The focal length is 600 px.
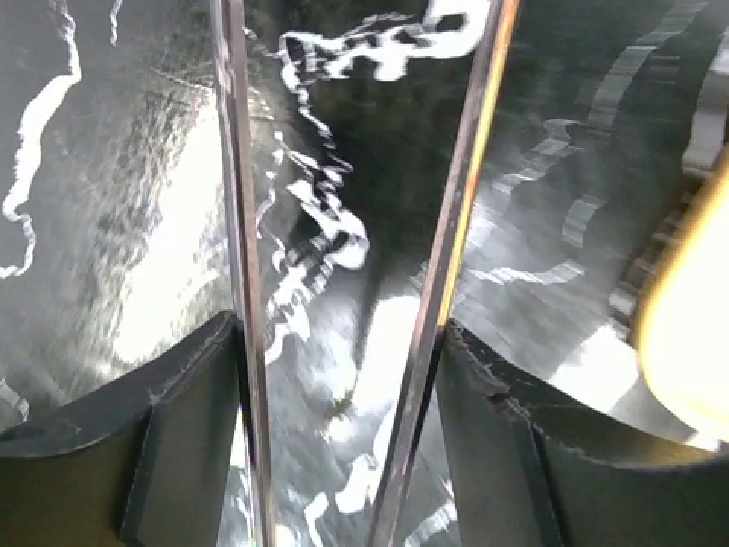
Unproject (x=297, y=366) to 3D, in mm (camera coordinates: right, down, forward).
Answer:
(-22, 31, 198)

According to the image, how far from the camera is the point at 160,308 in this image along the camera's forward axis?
0.625 feet

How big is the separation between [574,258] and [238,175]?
107 mm

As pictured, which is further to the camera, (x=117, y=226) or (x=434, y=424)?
(x=434, y=424)

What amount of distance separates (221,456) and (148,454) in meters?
0.05

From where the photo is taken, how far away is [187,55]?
0.542 feet

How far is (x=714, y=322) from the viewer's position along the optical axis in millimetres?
191

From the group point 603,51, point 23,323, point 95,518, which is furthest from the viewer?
point 23,323

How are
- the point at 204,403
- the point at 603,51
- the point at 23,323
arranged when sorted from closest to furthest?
1. the point at 204,403
2. the point at 603,51
3. the point at 23,323

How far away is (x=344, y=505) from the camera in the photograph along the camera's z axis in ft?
0.71

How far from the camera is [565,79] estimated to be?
16.9 cm

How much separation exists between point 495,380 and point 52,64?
5.93 inches

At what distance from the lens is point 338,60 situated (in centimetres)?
16.6

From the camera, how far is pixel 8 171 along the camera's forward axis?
0.575 ft

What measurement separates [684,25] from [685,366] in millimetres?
105

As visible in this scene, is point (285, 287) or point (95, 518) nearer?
point (95, 518)

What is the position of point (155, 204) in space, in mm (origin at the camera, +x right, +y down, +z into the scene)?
(-64, -21, 179)

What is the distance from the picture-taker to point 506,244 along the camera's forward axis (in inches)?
7.27

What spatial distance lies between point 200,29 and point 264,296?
0.08 m

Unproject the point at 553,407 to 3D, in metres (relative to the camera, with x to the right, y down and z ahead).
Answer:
(0.028, 0.020, 0.091)

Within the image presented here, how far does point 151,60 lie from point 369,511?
168 millimetres

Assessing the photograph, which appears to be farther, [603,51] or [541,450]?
[603,51]

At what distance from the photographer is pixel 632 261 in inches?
7.36
